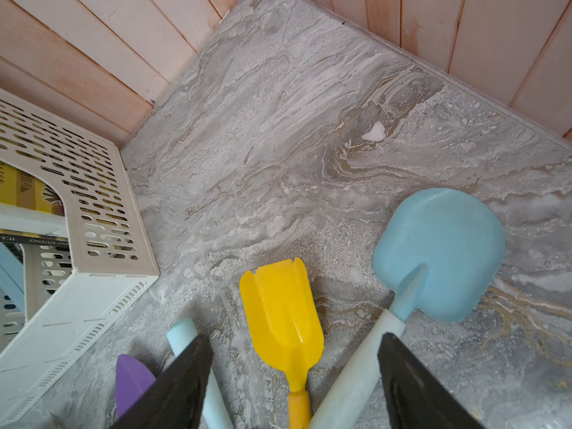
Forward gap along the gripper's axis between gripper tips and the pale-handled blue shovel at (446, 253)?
roughly 8.7cm

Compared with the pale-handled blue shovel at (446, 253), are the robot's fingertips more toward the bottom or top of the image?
bottom

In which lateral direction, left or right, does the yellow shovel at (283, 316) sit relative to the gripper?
left

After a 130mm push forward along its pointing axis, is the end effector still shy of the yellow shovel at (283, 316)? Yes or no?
no

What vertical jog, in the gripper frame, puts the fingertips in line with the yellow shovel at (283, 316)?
down: 9.3cm

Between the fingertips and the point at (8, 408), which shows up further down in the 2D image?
the point at (8, 408)

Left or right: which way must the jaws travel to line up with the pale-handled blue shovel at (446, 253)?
right

